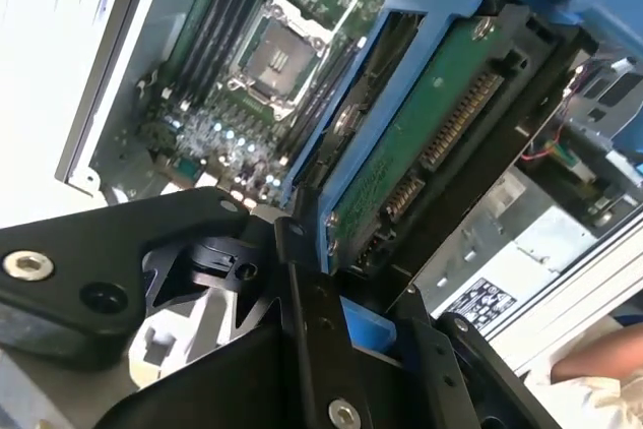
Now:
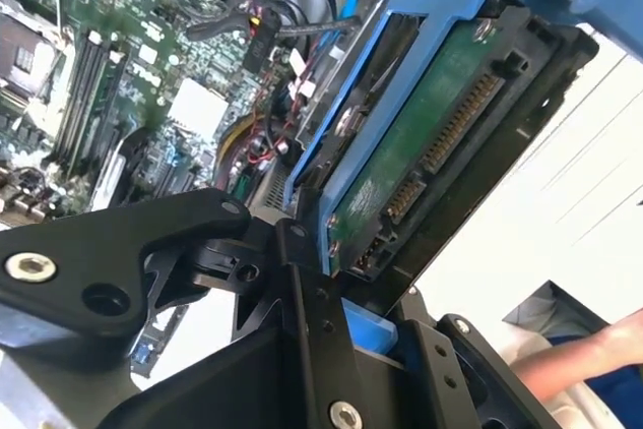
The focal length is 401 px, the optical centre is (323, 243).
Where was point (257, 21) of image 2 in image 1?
hidden
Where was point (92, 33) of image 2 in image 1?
[363, 38]
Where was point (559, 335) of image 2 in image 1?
[627, 315]
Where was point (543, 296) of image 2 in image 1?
hidden
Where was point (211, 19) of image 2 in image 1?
hidden
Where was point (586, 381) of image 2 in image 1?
out of view
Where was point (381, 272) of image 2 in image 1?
moved
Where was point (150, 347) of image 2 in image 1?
hidden
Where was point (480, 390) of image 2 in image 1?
on the gripper
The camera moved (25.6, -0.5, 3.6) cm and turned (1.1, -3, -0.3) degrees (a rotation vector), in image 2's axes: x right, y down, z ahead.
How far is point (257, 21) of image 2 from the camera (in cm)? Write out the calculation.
In image 1: hidden, so can't triangulate
Depth by eye ≈ 34.8 cm
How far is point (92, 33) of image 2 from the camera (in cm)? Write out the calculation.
In image 1: (363, 38)
Lens distortion: small
Without the rotation = (363, 38) rotated by (-1.1, 3, 0.3) degrees = (385, 47)
Parallax in x = 385 - 92 = 293 px
Pixels from centre = 385 - 323 = 62 px
Depth = (focal length * move right - pixels from centre * move ahead) / parallax = (401 * 25.6 - 62 * 3.6) / 293 = (10265.6 - 223.2) / 293 = 10042.4 / 293 = 34.3 cm
